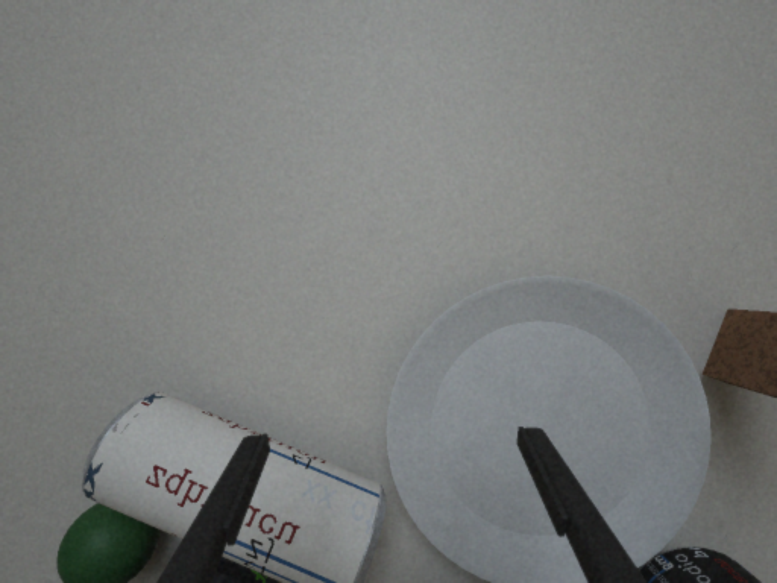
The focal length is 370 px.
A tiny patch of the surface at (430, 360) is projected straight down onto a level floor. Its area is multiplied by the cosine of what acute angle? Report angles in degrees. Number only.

21

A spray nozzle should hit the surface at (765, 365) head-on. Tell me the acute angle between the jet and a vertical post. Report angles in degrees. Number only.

90

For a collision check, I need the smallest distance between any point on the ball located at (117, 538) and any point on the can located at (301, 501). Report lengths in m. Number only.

0.008

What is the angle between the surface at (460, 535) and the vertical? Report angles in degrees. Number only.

69

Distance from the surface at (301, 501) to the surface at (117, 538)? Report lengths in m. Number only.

0.098

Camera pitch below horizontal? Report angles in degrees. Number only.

88

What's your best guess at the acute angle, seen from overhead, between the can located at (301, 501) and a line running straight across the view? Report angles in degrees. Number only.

22

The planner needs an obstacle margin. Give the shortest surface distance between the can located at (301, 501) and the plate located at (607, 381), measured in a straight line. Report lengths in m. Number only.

0.007

